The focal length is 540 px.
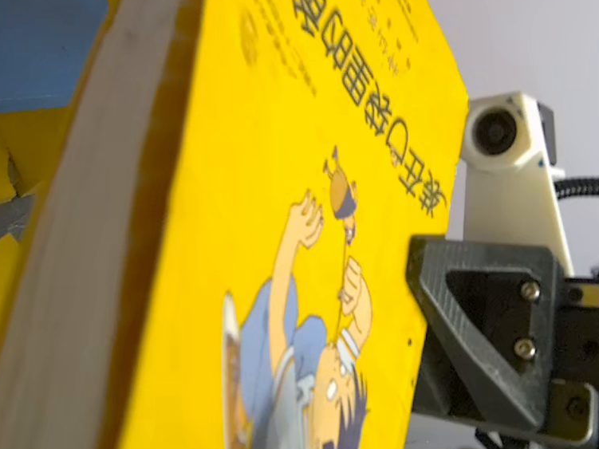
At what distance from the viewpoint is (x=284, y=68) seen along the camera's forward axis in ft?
0.29

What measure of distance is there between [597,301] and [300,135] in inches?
5.66

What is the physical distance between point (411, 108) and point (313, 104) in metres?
0.07

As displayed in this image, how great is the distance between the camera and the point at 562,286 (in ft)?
0.65

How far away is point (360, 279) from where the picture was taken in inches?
5.36

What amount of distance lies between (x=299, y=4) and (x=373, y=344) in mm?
86

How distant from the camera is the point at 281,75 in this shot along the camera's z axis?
0.09 metres

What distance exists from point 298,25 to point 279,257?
0.04 m

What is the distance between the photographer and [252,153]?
8.0cm

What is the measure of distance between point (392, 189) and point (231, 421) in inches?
3.49

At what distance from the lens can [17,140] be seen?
394mm

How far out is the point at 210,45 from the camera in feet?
0.22

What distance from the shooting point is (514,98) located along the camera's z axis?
0.22m

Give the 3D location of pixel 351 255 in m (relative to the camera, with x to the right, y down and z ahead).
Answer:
(0.012, 0.006, 0.130)

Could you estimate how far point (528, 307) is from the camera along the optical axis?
18.4cm

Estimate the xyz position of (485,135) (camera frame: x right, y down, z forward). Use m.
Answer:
(0.079, -0.036, 0.227)

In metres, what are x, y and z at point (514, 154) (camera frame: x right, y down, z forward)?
(0.088, -0.028, 0.221)
